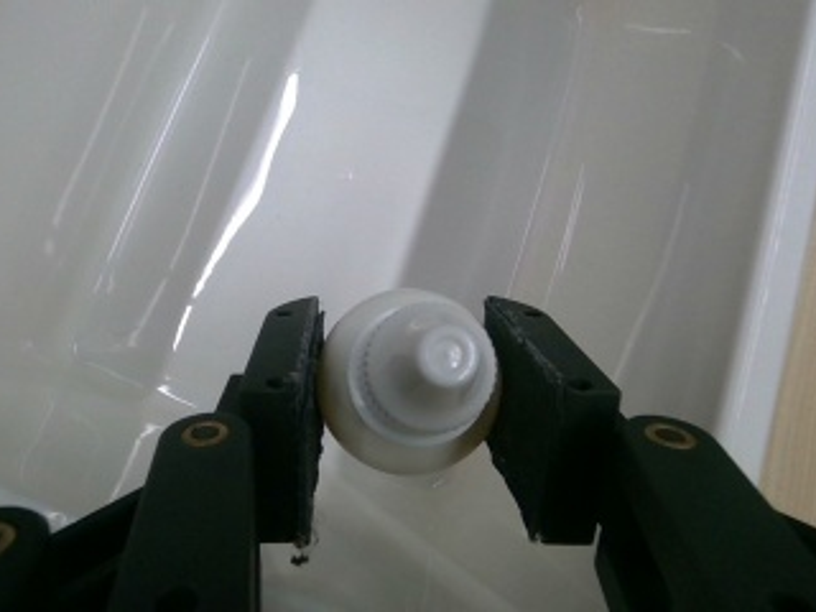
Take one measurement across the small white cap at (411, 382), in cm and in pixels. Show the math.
True size: about 2.8 cm
Edge pixels: (322, 382), (498, 382)
Size in the image = 498 - 322 = 176 px
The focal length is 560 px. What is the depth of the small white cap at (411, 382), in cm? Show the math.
Depth = focal length * true size / size in the image = 560 * 2.8 / 176 = 8.9 cm
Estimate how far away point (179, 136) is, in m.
0.225
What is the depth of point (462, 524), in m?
0.198
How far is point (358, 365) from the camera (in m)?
0.088
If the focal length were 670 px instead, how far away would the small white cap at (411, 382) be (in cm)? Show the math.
Depth = focal length * true size / size in the image = 670 * 2.8 / 176 = 10.7 cm
